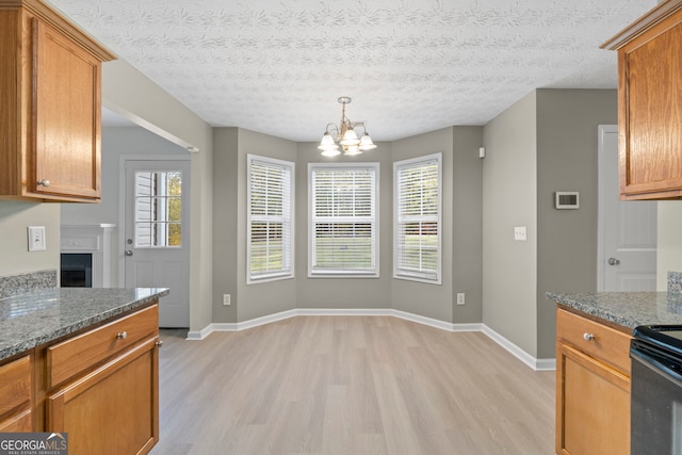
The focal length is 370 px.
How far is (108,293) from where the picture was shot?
74.9 inches

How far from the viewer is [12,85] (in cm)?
146

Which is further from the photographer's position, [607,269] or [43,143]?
[607,269]

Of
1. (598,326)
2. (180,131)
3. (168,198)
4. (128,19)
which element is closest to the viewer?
(598,326)

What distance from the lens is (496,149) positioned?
13.8 feet

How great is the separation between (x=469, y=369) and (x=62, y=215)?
16.2 ft

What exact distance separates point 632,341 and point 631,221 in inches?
104

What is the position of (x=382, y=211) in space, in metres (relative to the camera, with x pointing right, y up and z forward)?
(0.59, 0.23, 5.29)

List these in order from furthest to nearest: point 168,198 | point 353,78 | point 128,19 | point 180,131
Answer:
1. point 168,198
2. point 180,131
3. point 353,78
4. point 128,19

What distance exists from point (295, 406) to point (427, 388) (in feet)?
3.38

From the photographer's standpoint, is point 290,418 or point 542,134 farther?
point 542,134

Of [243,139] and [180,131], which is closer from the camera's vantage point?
[180,131]

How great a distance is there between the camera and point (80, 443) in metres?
1.39

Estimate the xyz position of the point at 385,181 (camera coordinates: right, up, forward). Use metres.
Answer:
(0.63, 0.65, 5.29)

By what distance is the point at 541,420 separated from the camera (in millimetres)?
2404

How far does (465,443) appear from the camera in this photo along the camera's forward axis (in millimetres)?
2146

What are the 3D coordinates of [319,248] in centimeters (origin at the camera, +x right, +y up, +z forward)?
(-32, -31, 535)

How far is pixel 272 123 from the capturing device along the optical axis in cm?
439

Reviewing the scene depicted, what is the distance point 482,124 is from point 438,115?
701mm

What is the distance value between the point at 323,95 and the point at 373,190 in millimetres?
2055

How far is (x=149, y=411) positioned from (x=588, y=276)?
3.57 meters

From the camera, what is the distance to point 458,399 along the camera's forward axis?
270 centimetres

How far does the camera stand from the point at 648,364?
1.19 m
